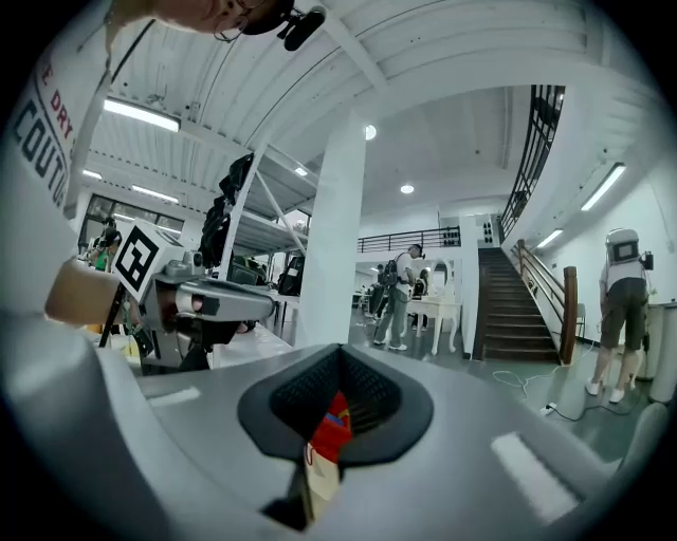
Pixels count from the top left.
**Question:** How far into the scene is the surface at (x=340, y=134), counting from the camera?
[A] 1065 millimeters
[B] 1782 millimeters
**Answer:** [A] 1065 millimeters

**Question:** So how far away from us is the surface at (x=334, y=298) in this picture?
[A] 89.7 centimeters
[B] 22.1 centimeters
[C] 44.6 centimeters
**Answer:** [A] 89.7 centimeters

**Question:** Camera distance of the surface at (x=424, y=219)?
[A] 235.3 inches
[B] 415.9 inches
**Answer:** [A] 235.3 inches

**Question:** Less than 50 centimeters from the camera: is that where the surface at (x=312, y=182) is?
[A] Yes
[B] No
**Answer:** [B] No

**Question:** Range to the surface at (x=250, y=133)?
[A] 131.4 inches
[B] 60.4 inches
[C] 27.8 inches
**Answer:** [B] 60.4 inches

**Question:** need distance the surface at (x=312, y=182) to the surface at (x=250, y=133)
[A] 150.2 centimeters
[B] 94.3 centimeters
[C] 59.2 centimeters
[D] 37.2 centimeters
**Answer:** [A] 150.2 centimeters

